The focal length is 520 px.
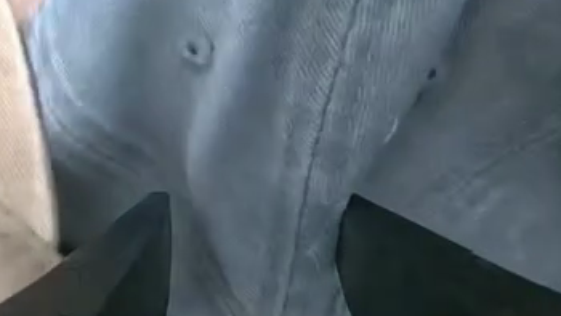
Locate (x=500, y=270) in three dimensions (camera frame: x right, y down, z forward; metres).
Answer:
(0.029, 0.015, 0.076)

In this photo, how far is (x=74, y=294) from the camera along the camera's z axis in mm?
62

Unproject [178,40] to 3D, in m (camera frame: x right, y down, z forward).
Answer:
(-0.021, -0.024, 0.103)

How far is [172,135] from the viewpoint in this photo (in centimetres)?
11.1

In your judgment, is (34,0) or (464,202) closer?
(464,202)

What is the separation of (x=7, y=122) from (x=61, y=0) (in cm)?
3.0

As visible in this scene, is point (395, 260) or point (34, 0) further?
point (34, 0)

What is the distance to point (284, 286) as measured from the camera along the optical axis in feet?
0.374

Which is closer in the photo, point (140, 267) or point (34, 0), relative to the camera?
point (140, 267)

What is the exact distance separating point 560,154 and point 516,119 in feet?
0.044

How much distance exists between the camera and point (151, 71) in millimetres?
106

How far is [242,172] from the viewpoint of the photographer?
0.351 ft

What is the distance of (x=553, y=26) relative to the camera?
12.1cm

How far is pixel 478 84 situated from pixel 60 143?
9.6 centimetres

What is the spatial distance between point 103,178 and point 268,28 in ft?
0.175

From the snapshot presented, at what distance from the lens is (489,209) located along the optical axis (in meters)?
0.133

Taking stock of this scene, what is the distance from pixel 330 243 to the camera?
111 mm

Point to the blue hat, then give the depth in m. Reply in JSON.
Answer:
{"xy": [403, 64], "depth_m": 0.101}
